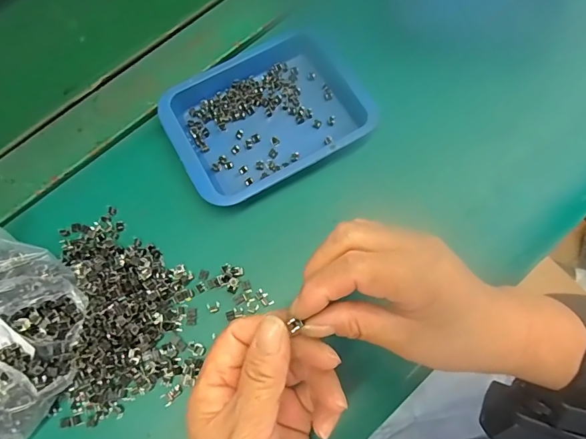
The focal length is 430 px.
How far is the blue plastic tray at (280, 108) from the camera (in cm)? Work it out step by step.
Endpoints: (180, 160), (349, 70)
True size ≈ 16.1 cm
Size in pixels = √((349 - 180)² + (160 - 70)²) = 191 px
Depth = focal length × true size / size in pixels = 430 × 16.1 / 191 = 36.2 cm
